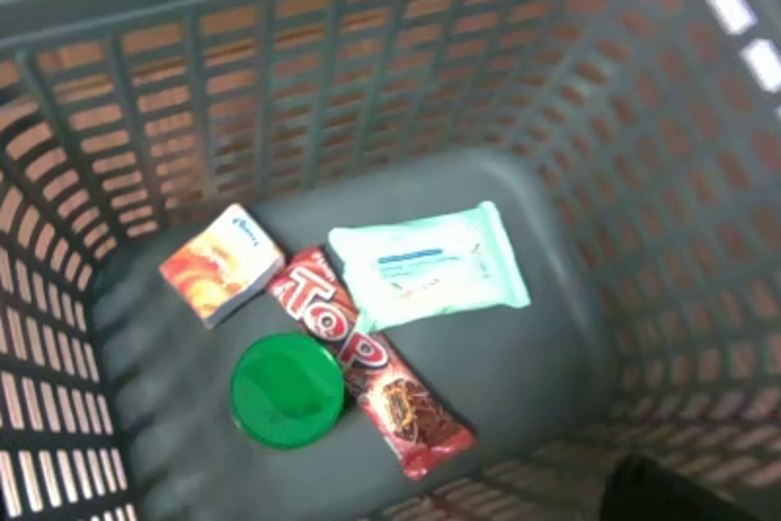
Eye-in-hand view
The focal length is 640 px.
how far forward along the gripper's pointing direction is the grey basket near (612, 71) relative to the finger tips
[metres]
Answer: About 0.337 metres.
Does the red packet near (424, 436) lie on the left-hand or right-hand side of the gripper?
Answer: Right.
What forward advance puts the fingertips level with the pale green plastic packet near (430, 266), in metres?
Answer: About 0.335 metres.
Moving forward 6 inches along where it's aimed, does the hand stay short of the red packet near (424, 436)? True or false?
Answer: True.
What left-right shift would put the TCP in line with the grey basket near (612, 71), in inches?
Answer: 7.7 inches right.
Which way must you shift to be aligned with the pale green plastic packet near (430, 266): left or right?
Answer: Right.
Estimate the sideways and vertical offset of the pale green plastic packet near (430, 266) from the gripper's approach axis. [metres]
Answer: 0.094 metres right, then 0.129 metres down.
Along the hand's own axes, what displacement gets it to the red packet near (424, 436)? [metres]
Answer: 0.085 metres right, then 0.218 metres down, then 0.259 metres forward.
